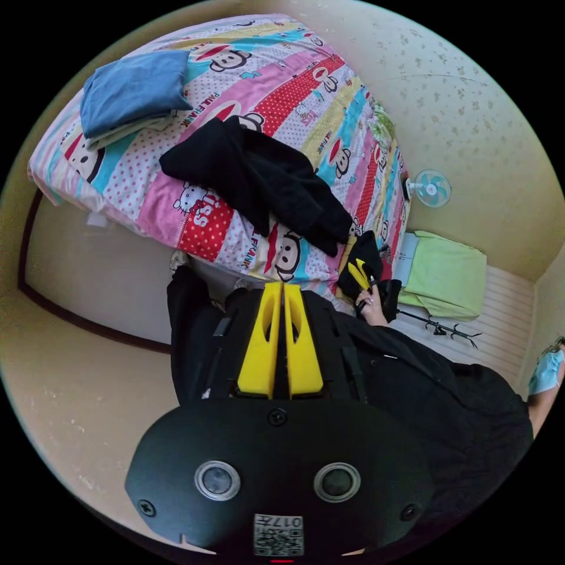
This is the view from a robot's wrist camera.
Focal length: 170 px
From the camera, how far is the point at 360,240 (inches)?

26.0 inches.

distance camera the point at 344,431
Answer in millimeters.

42 millimeters.

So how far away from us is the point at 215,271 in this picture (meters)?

0.918 meters.

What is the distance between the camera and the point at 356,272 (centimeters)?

65.2 centimeters.

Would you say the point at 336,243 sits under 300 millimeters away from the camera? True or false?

False.

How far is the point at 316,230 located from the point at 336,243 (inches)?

5.7 inches.

